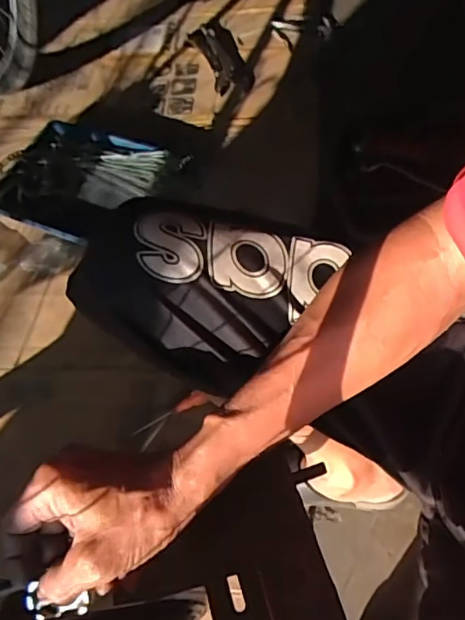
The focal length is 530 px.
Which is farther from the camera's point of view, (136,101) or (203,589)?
(136,101)

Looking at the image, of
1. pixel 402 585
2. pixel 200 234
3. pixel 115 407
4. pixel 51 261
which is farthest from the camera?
pixel 51 261

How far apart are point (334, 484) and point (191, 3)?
116.5cm

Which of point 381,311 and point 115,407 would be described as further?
point 115,407

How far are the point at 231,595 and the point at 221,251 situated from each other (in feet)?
0.76

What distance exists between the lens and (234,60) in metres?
1.17

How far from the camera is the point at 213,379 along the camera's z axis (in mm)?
417

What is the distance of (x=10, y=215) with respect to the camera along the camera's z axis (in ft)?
3.35

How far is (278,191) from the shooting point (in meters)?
1.17

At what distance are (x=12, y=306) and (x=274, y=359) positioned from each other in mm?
744

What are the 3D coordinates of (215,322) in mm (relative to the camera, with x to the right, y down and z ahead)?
(-10, 10, 381)

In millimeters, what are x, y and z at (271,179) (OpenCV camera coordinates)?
(91, -274, 1152)

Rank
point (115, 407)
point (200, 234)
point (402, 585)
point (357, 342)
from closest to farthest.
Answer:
point (357, 342) < point (200, 234) < point (402, 585) < point (115, 407)

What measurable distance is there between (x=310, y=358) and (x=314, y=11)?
3.702 feet

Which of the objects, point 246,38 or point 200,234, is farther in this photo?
point 246,38

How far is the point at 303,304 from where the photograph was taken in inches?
15.45

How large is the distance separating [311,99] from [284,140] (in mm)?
114

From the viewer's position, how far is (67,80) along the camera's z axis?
1257 mm

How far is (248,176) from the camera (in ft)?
3.68

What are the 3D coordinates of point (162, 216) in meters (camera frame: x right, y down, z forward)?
(-0.046, -0.064, 0.385)

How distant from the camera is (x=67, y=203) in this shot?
103.9 centimetres

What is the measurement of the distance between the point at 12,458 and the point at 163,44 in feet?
3.02

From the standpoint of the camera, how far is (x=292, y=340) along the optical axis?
34.6 cm
